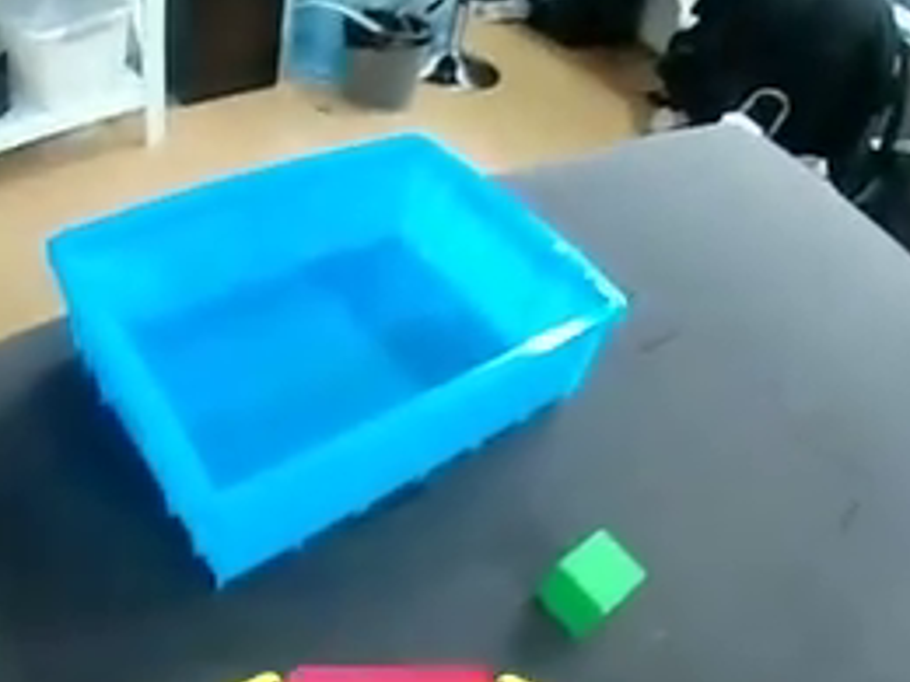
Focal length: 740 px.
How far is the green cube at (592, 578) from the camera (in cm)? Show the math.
Actual size ≈ 4.5 cm
Opposite edges: (551, 620), (625, 546)
Size in pixels = √((625 − 551)² + (620 − 546)²) = 105 px
Depth = focal length × actual size ÷ size in pixels = 740 × 4.5 ÷ 105 = 31.7 cm
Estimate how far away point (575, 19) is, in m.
2.489
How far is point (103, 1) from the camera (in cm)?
151.9
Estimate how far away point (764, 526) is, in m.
0.356
